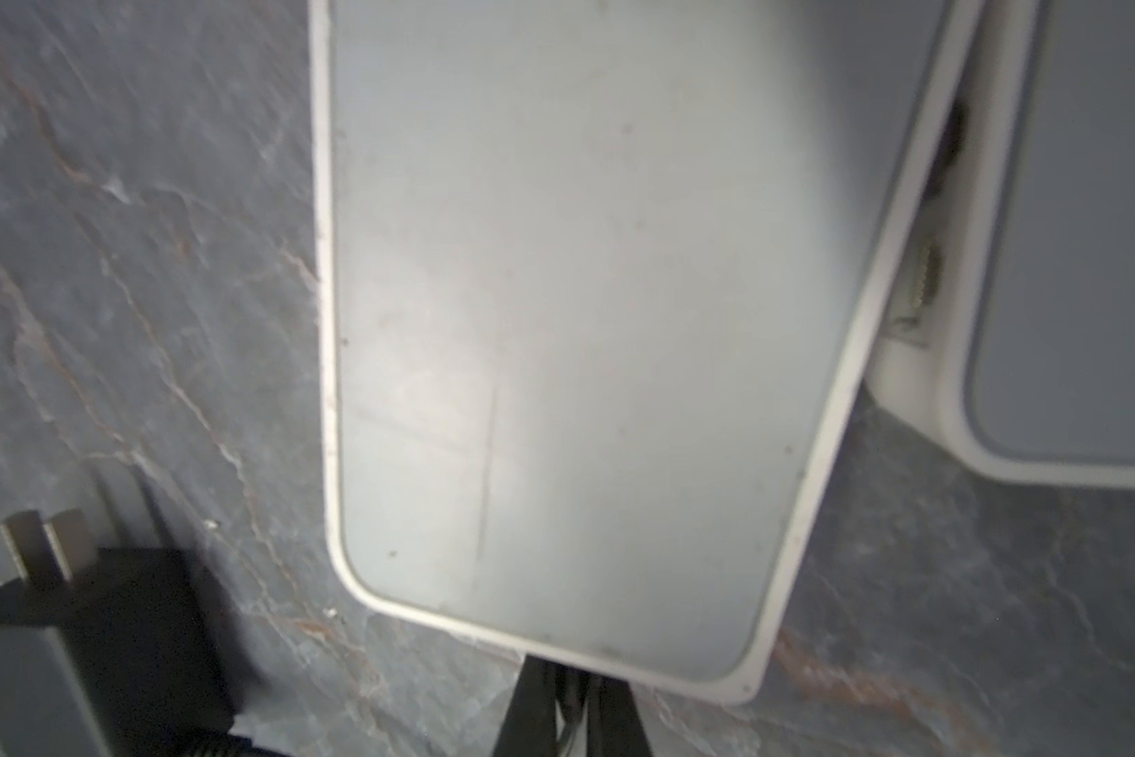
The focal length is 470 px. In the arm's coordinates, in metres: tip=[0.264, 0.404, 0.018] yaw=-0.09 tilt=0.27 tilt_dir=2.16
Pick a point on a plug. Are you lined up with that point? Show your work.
Plug: pixel (81, 650)
Going straight down, the gripper lands at: (565, 643)
Gap right in the picture ≈ -0.096 m
Gap up in the picture ≈ 0.003 m
Picture right, in the arm's axes = (cos(yaw), sin(yaw)) = (cos(-0.09), sin(-0.09)) = (0.996, -0.090)
Picture up, in the arm's axes = (-sin(yaw), cos(yaw)) = (0.090, 0.996)
Move = gap right · picture right + gap up · picture up = -0.096 · (0.996, -0.090) + 0.003 · (0.090, 0.996) = (-0.095, 0.012) m
New position = tip + move = (0.264, 0.404) + (-0.095, 0.012) = (0.169, 0.416) m
Distance to move = √((-0.095)² + 0.012²) = 0.096 m
Lined up (within 0.02 m)? 0.096 ≥ 0.02, so no
